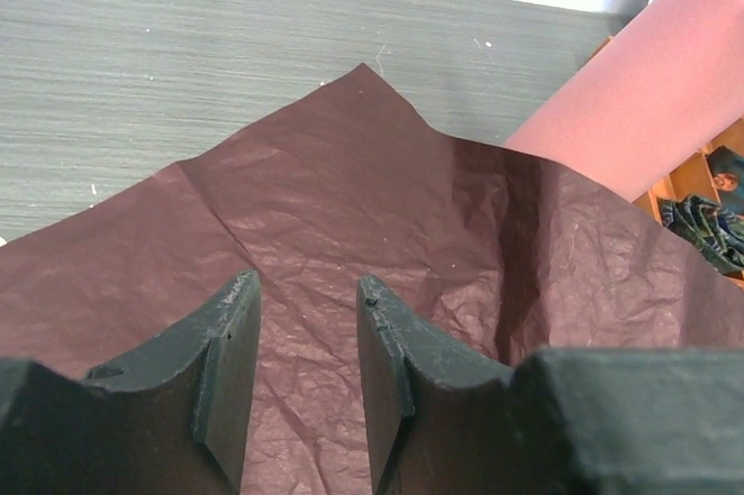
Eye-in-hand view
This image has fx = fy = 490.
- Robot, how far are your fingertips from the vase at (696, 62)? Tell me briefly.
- That's about 310 mm.
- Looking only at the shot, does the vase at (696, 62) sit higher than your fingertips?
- Yes.
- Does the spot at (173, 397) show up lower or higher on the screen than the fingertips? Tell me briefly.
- The spot at (173, 397) is lower in the image.
